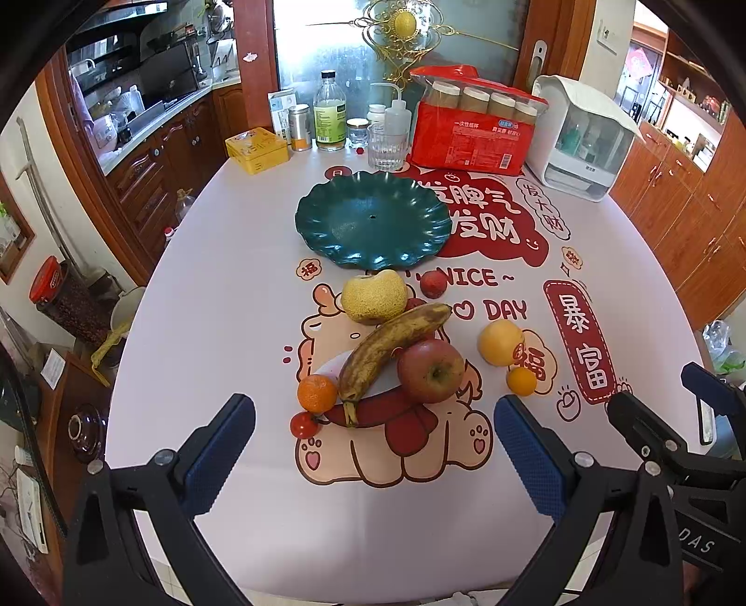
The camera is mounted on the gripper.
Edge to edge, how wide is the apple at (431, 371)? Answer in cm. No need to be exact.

6

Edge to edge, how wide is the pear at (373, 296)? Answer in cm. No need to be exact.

7

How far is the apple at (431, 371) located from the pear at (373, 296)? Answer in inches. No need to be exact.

4

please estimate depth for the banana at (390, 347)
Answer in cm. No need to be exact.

29

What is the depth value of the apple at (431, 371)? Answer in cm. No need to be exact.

26

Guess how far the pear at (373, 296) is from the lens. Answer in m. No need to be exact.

0.29

